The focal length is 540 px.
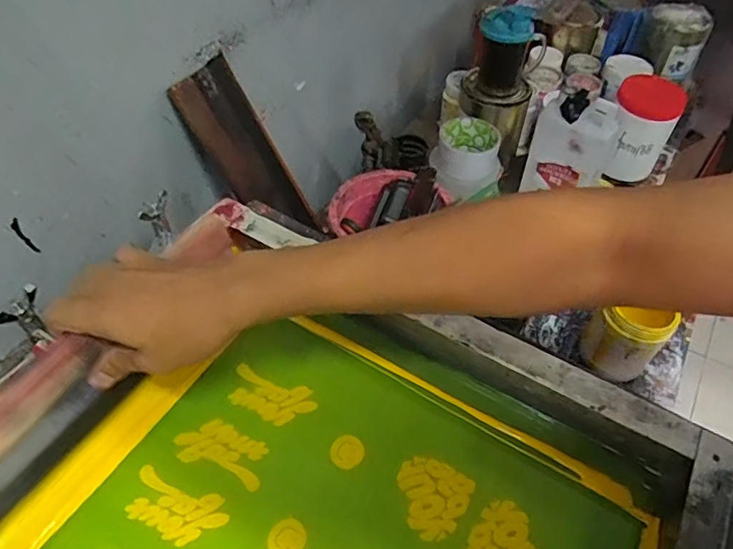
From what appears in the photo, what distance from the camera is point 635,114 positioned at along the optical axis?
2.605ft

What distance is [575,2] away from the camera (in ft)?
2.99

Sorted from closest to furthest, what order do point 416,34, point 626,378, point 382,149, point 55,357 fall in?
point 55,357, point 626,378, point 382,149, point 416,34

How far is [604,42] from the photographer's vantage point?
1.03m

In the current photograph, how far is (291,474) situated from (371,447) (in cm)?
6.5

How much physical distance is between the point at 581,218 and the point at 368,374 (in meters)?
0.25

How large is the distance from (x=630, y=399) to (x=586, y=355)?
0.783ft

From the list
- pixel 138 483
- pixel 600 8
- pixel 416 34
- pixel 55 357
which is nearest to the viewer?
pixel 55 357

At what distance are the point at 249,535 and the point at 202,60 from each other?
19.52 inches

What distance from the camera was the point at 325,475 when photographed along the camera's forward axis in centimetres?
42.3

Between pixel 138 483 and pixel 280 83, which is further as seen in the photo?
pixel 280 83

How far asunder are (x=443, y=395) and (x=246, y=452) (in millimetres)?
169

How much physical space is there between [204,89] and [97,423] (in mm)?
366

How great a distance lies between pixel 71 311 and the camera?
0.37 metres

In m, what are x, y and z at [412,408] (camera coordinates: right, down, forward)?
(0.040, 0.115, 0.462)

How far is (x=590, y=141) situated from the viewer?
0.67m

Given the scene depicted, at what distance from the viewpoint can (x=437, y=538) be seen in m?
0.39

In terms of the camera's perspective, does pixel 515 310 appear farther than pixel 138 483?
No

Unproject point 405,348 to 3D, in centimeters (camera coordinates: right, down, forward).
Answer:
(3.7, 6.8, 49.5)

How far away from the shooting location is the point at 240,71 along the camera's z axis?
2.221 ft

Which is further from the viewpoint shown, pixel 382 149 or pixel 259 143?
pixel 382 149

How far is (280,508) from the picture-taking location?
1.336 ft

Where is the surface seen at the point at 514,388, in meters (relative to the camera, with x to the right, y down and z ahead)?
(0.126, 0.097, 0.450)
